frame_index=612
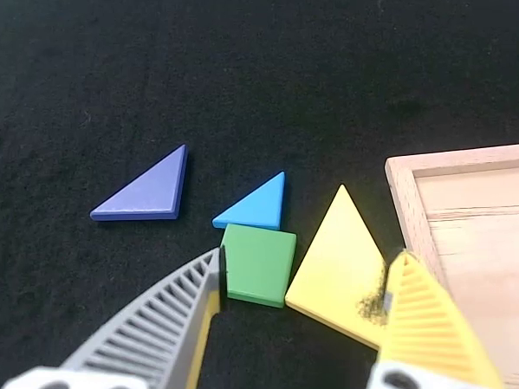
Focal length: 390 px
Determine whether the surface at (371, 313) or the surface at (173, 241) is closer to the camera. The surface at (371, 313).
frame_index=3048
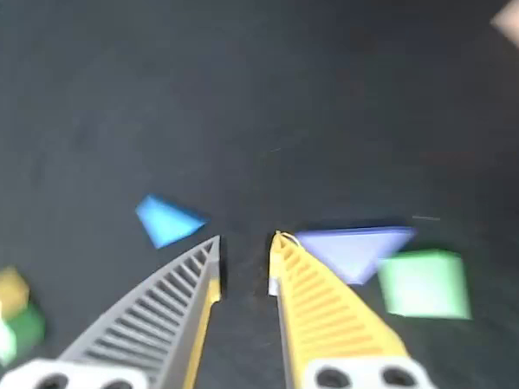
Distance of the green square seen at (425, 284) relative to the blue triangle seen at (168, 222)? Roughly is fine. 17 cm.
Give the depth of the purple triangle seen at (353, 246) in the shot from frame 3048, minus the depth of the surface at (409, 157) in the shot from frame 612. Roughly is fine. 3 cm.
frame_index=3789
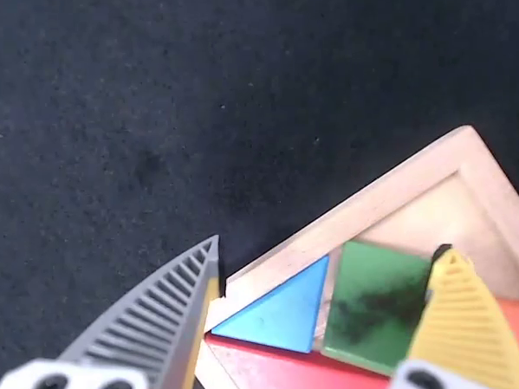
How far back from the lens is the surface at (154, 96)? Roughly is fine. 13 cm.
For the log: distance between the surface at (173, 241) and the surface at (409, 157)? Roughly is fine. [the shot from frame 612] 13 cm.
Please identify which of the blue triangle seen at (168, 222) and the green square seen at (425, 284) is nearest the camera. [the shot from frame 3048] The green square.
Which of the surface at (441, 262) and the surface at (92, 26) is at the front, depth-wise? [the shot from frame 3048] The surface at (441, 262).
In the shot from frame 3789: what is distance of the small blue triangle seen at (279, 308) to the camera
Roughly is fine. 13 cm.
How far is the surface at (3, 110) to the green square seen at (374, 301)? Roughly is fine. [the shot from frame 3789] 14 cm.
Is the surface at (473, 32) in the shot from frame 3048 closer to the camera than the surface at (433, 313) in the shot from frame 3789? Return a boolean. False
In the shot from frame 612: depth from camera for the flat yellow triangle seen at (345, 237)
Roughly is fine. 18 cm.
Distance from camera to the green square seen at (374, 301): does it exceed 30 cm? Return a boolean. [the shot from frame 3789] False
